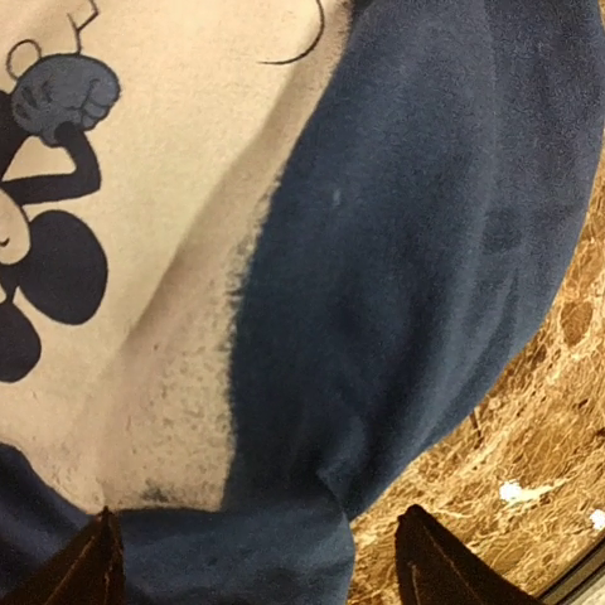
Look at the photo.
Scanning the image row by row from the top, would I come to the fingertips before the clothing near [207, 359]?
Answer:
no
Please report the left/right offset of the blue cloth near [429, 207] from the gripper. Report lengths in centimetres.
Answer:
right 3.6 centimetres
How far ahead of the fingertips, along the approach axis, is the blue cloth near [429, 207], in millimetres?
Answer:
25 millimetres
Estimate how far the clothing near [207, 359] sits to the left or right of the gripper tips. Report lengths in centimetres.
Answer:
left 1.2 centimetres
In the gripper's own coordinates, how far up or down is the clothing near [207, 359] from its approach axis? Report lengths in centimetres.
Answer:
up 3.7 centimetres
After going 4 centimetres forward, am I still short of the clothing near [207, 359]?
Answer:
no
